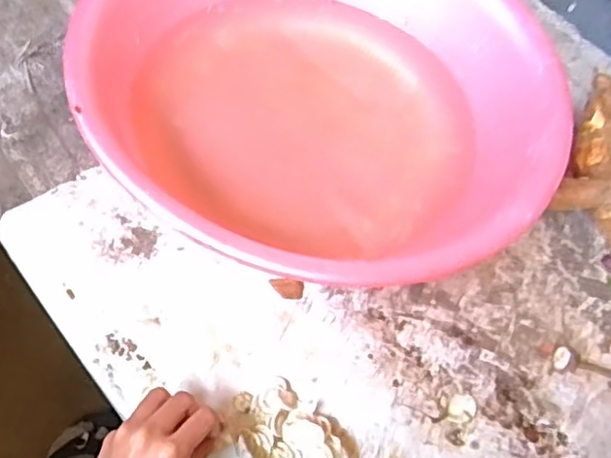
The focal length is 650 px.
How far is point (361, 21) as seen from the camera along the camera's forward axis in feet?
2.329

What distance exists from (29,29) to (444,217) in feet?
1.535

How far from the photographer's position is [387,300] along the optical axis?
59.0 centimetres

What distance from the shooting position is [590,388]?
587 mm

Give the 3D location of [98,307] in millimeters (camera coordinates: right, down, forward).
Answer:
(-175, 66, 526)

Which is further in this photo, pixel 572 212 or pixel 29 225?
pixel 572 212

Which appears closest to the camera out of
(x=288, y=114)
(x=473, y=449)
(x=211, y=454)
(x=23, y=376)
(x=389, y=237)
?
(x=211, y=454)

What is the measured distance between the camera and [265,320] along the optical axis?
55.1 centimetres

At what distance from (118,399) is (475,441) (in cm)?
28.6

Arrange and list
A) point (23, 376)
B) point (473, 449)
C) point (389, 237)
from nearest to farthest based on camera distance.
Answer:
point (473, 449), point (389, 237), point (23, 376)

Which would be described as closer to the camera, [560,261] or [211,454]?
[211,454]

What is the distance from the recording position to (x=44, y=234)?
544 mm

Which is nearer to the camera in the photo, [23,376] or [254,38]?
[254,38]

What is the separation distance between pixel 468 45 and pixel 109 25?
1.125 ft

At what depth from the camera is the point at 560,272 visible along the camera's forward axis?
645 millimetres

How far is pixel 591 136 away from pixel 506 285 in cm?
18.5

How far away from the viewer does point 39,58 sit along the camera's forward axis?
64.3 centimetres

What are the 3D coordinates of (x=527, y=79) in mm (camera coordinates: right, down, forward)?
(191, -131, 614)

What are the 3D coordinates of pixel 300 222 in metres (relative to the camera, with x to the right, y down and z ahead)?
(-0.006, -0.006, 0.596)

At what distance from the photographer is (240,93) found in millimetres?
656

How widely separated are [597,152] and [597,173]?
21mm

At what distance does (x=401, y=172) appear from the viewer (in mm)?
643

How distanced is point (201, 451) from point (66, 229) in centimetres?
23.3
